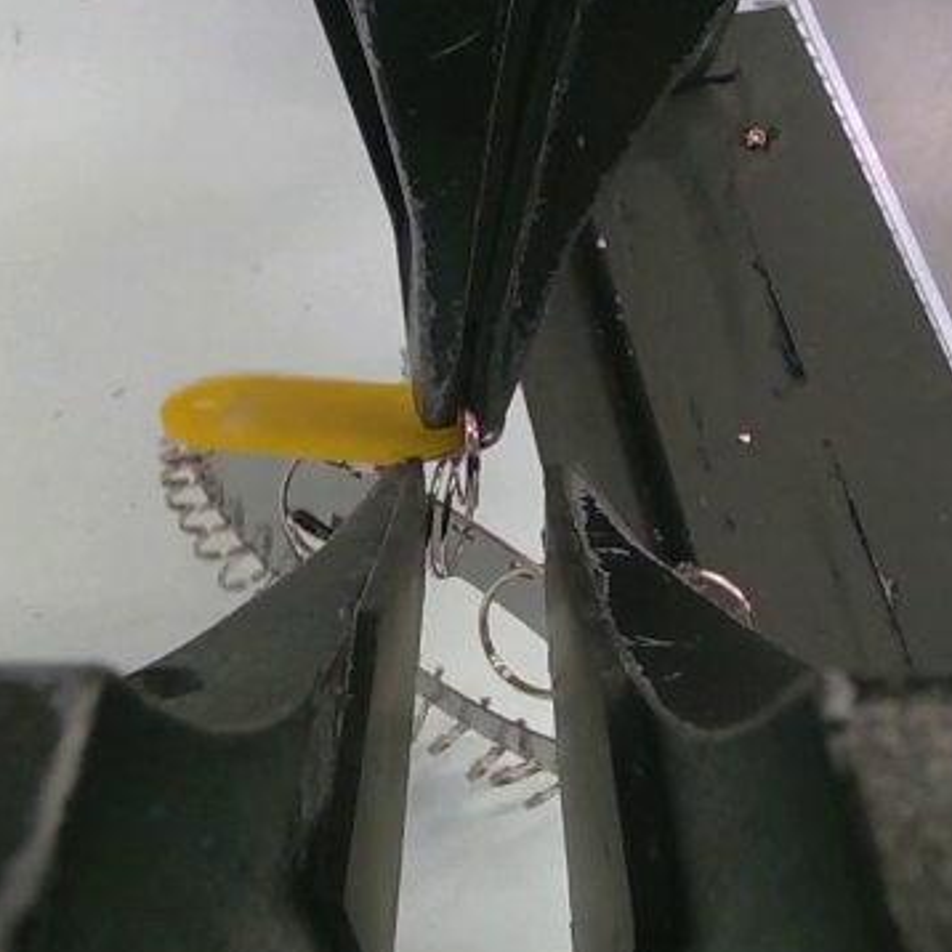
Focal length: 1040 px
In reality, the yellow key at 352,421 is 1.4cm wide.
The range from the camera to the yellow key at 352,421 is 16.9cm.
